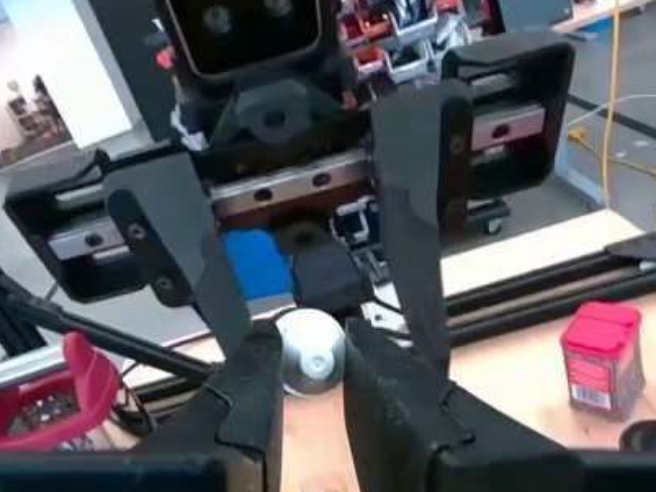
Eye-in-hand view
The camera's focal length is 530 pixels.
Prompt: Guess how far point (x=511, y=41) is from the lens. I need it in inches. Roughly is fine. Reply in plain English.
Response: From the viewpoint of this photo, point (x=511, y=41) is 7 in away.

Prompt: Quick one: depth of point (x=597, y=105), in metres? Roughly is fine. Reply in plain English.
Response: Looking through the camera, point (x=597, y=105) is about 3.22 m away.

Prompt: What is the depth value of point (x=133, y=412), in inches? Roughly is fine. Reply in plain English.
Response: The distance from the camera to point (x=133, y=412) is 19 in.

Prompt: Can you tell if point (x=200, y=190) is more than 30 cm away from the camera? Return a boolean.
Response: false

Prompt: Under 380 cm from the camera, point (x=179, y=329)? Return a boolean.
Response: true

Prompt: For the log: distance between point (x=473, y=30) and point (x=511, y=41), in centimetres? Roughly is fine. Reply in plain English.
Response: A string stretched from point (x=473, y=30) to point (x=511, y=41) would measure 220 cm.

